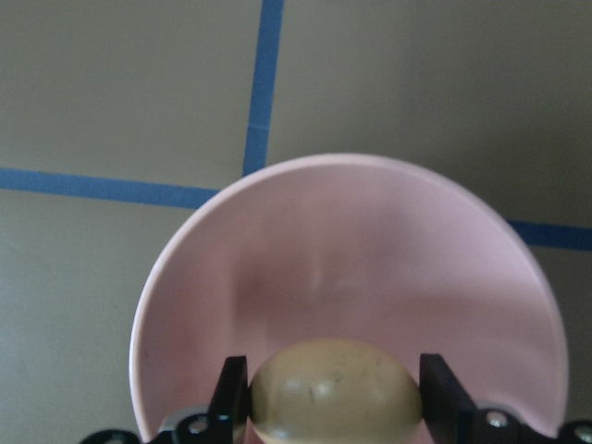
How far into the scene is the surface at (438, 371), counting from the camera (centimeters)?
Estimated at 13.8 centimeters.
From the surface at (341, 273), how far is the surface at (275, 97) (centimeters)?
About 8.5 centimeters apart.
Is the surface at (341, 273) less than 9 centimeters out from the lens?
no
